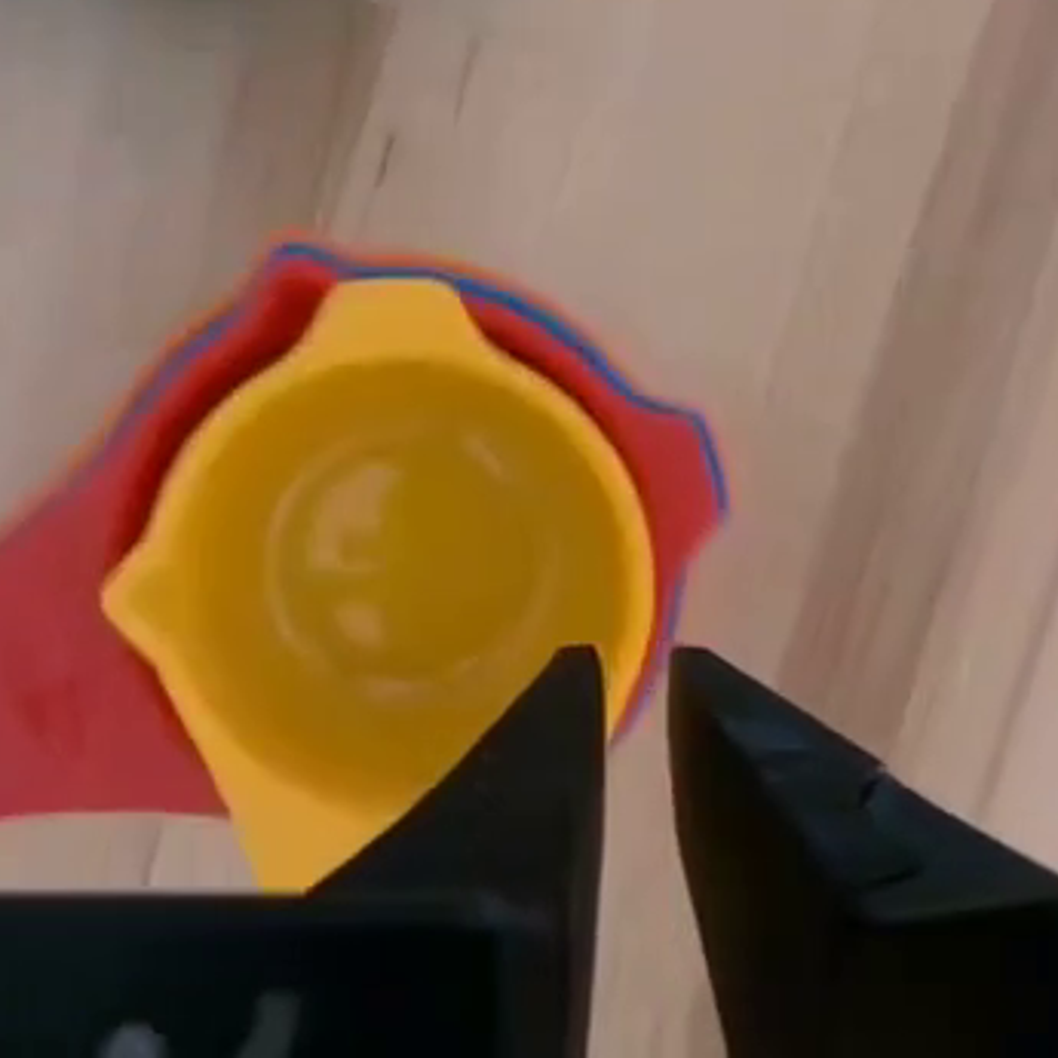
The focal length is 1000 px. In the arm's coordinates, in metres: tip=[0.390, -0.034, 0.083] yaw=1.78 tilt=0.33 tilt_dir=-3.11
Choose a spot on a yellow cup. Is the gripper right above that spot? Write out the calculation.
Yellow cup: pixel (391, 587)
Where the gripper would land: (611, 638)
Gap right in the picture ≈ -0.032 m
Gap up in the picture ≈ 0.006 m
Picture right, in the arm's axes = (cos(yaw), sin(yaw)) = (cos(1.78), sin(1.78)) = (-0.208, 0.978)
Picture up, in the arm's axes = (-sin(yaw), cos(yaw)) = (-0.978, -0.208)
Move = gap right · picture right + gap up · picture up = -0.032 · (-0.208, 0.978) + 0.006 · (-0.978, -0.208) = (0.001, -0.033) m
New position = tip + move = (0.390, -0.034) + (0.001, -0.033) = (0.391, -0.067) m
Distance to move = √(0.001² + (-0.033)²) = 0.033 m
Lined up (within 0.02 m)? 0.033 ≥ 0.02, so no
